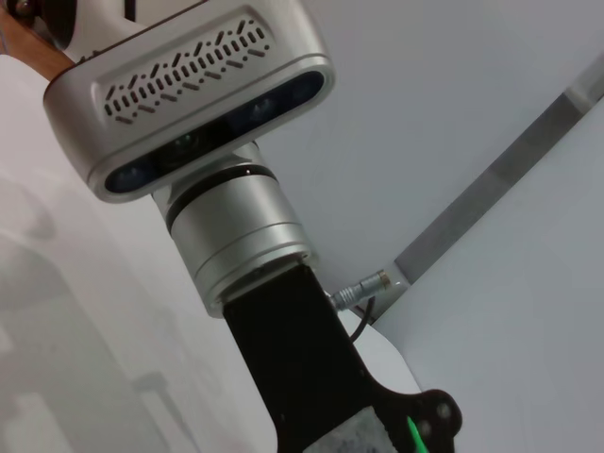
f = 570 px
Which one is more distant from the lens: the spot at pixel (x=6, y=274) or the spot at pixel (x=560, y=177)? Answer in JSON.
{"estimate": "spot at pixel (x=560, y=177)"}
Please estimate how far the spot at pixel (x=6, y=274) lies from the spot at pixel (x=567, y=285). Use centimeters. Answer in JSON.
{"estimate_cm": 51.7}
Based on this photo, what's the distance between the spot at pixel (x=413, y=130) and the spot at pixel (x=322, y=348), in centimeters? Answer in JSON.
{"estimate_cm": 53.7}
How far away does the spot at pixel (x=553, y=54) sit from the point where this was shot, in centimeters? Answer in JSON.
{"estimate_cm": 67.4}
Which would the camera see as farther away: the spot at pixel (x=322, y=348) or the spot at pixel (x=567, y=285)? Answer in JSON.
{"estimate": "spot at pixel (x=567, y=285)"}
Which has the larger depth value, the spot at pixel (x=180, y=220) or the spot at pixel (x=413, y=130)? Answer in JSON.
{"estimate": "spot at pixel (x=413, y=130)"}
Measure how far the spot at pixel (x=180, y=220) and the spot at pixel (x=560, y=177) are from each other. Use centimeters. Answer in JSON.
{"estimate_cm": 58.4}
